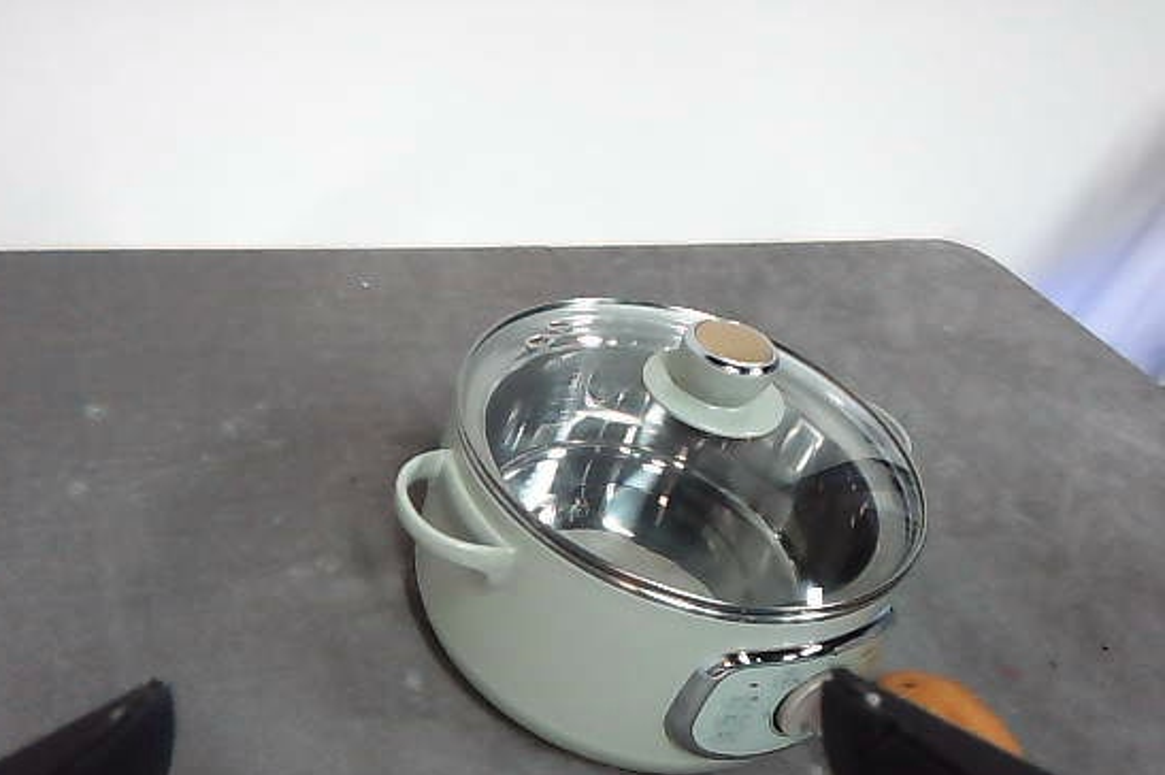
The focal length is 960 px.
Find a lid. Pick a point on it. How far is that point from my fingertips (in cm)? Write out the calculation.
Where the fingertips would meet: at (498, 707), depth ≈ 13.3 cm
Lid: at (684, 509), depth ≈ 57.4 cm
Ahead = object depth - fingertip depth = 57.4 - 13.3 = 44.1 cm
Right of the fingertips ≈ 11.0 cm
Down from the fingertips ≈ -2.9 cm
Total distance = √(ahead² + right² + down²) = √(44.1² + 11.0² + (-2.9)²) = 45.5 cm
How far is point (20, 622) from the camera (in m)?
0.480
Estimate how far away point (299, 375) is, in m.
0.672
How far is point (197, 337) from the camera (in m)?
0.679
